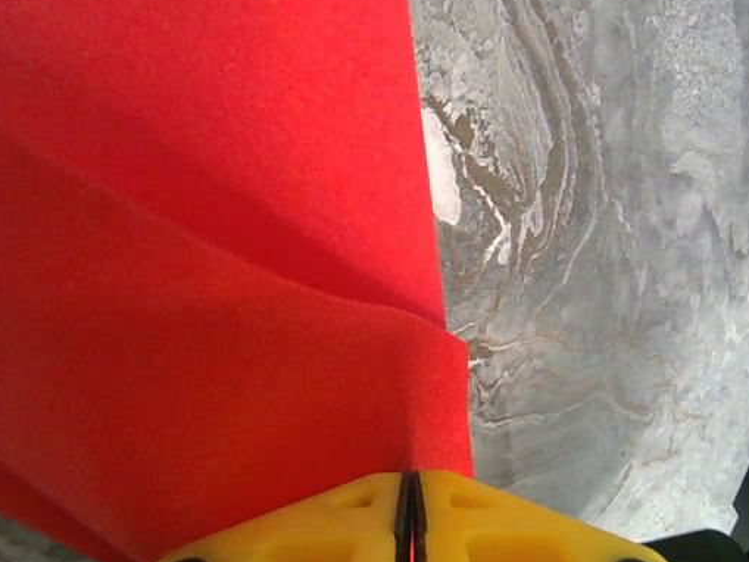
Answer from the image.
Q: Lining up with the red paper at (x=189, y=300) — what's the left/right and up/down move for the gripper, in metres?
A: left 0.025m / up 0.042m
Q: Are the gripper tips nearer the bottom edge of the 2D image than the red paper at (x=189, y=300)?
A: yes
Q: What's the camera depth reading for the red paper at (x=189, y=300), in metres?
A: 0.065m
